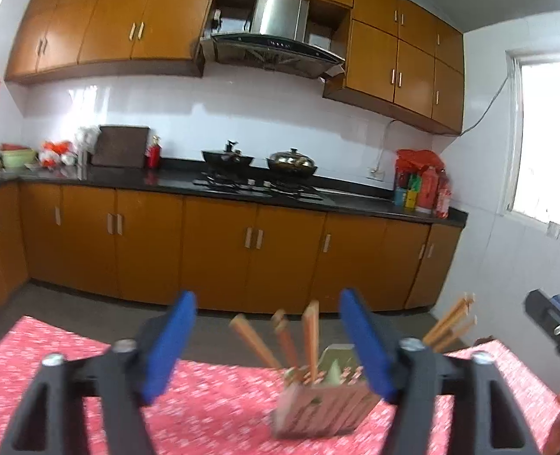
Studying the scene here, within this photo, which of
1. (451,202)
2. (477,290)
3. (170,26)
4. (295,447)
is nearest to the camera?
(295,447)

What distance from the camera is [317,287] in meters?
1.545

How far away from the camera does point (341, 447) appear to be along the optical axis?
273 millimetres

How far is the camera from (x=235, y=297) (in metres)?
1.463

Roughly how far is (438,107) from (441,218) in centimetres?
82.4

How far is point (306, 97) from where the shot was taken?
68.75 inches

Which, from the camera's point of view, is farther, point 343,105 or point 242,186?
point 343,105

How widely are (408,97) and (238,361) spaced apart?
1.912 meters

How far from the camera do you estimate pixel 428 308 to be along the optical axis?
6.193 feet

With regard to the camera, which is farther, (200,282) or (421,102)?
(421,102)

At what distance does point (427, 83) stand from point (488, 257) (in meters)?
1.294

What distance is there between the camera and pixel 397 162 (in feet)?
6.342

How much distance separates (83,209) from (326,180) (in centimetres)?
162.7

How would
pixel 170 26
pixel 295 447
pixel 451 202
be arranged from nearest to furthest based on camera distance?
pixel 295 447, pixel 170 26, pixel 451 202

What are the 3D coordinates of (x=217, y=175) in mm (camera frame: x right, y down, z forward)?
(-365, -307, 1505)

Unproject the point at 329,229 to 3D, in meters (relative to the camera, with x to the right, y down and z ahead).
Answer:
(0.273, 0.009, 1.443)

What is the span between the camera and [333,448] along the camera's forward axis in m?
0.271

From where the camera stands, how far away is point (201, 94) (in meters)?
1.604

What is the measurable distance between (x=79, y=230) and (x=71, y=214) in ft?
0.333

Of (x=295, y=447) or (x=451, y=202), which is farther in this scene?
(x=451, y=202)

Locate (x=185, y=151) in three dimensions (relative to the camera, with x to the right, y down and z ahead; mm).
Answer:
(-645, -520, 1689)

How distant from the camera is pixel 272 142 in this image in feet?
5.877

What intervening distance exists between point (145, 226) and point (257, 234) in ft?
1.931
